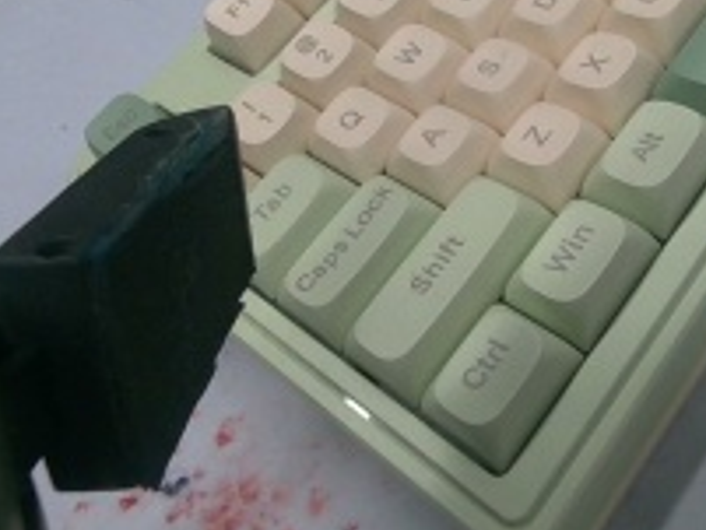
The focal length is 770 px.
* **measured depth of point [704, 191] (cm):** 12.5
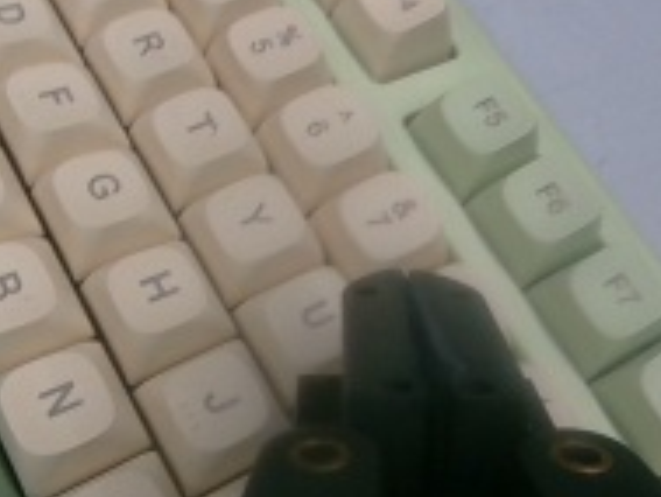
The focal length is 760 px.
* **measured depth of point [264, 26] (cm):** 13.7
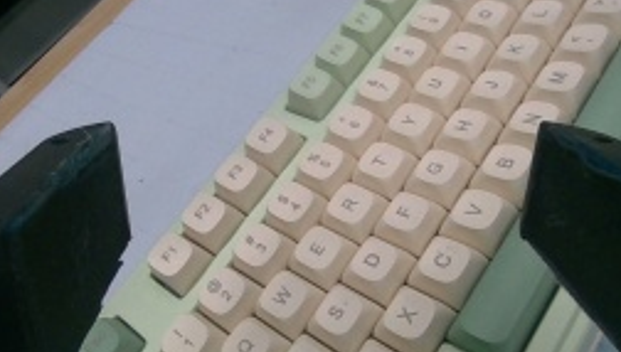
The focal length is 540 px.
* **measured depth of point [43, 45] (cm):** 158.0
